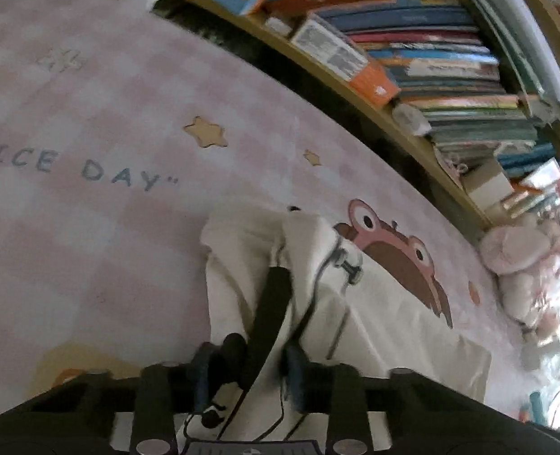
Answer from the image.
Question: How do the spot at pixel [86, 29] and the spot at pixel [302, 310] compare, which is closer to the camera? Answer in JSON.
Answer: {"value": "spot at pixel [302, 310]"}

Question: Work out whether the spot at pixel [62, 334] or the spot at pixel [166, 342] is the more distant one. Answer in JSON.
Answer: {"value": "spot at pixel [166, 342]"}

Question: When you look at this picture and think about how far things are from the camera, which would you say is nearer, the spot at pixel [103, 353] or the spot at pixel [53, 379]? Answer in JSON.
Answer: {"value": "spot at pixel [53, 379]"}

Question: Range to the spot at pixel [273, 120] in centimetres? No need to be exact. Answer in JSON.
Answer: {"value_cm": 32}

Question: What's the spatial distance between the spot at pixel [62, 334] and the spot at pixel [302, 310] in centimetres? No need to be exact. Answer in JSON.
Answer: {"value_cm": 11}

